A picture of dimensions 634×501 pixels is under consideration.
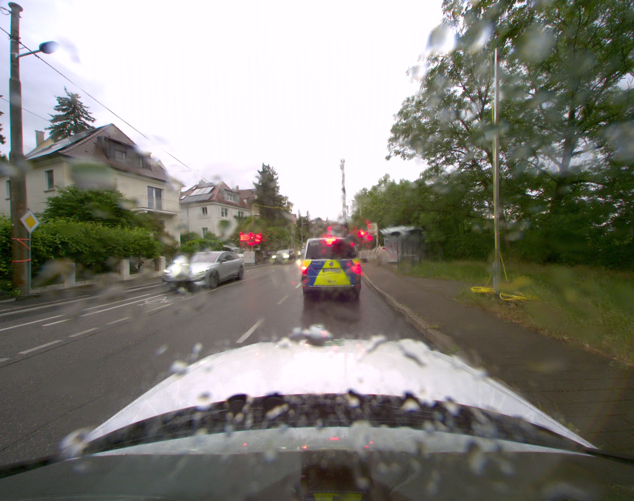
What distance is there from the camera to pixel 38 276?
28.8ft

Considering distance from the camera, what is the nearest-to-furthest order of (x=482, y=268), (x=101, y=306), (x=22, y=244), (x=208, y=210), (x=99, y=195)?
(x=101, y=306) < (x=22, y=244) < (x=482, y=268) < (x=99, y=195) < (x=208, y=210)

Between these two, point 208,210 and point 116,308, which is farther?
point 208,210

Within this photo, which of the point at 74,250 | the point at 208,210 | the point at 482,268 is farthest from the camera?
the point at 208,210

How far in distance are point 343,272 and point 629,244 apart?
13338mm

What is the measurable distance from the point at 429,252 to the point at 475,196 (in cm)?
860

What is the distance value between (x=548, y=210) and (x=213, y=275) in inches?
591

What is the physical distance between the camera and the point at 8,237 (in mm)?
7610

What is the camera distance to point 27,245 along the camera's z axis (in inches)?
309

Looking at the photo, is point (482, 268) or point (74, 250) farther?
point (482, 268)

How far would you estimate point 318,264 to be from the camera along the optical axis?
715cm

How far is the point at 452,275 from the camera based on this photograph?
1069 centimetres

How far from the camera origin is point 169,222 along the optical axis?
23.5 m

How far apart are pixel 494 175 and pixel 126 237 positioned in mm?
15261

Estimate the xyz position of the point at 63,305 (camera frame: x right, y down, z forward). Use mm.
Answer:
(-7498, 1613, 6898)

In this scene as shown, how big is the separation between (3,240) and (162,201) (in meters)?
15.8

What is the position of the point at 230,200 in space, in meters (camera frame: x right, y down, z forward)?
(-14.69, -7.69, 38.32)

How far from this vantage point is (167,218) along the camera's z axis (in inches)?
916

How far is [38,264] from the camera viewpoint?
28.9 ft

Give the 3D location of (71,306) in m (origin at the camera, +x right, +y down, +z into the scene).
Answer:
(-7.17, 1.63, 6.80)

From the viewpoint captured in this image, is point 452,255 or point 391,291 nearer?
point 391,291

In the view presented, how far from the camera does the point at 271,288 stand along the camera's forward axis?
9.85 m

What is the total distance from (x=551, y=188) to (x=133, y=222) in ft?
82.9
